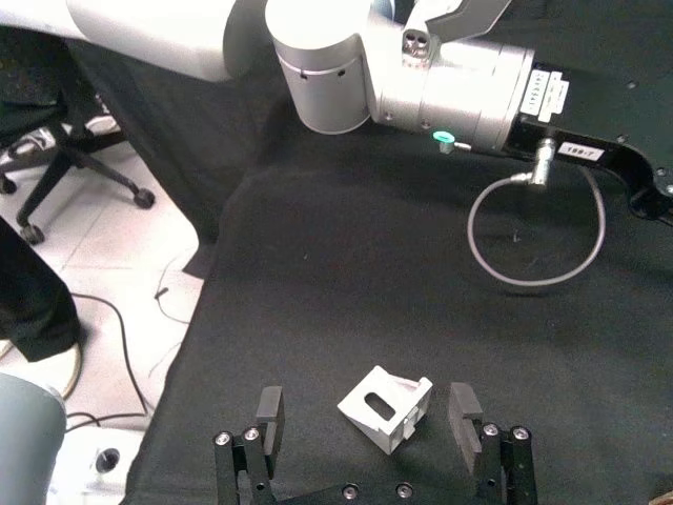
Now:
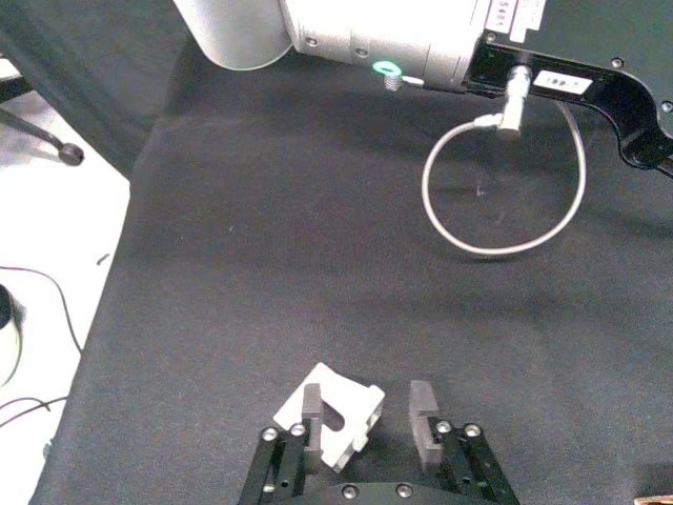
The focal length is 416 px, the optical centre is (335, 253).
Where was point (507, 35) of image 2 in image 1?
[536, 116]
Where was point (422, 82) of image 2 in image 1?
[470, 147]
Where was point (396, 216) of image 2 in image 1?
[443, 254]
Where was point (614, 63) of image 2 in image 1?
[620, 138]
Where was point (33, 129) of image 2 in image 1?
[116, 176]
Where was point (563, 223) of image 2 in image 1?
[589, 267]
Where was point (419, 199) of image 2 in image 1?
[464, 240]
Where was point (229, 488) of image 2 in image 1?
[299, 459]
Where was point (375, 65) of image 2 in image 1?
[435, 134]
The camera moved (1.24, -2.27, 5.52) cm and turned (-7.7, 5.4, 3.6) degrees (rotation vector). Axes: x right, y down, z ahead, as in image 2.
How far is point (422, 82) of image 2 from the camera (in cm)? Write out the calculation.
Match in image 1: (470, 147)
Lens distortion: small
With the camera's turn undone = (470, 147) rotated by (7.7, -5.4, -3.6) degrees = (424, 81)
Shift in x = 424 - 422 = 2 px, too small to triangulate
Depth by eye ≈ 19.1 cm
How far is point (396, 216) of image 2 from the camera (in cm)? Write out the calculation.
Match in image 1: (443, 254)
Lens distortion: small
With the camera's turn undone = (443, 254) rotated by (7.7, -5.4, -3.6) degrees = (401, 193)
Shift in y = 193 - 216 = -23 px
Pixels from centre = 193 - 253 = -60 px
Depth = (focal length * move down - pixels from centre * move ahead) / shift = (416 * (-2.27) - (-60) * 5.52) / (-23) = (-944.32 - (-331.2)) / (-23) = -613.12 / (-23) = 26.7 cm
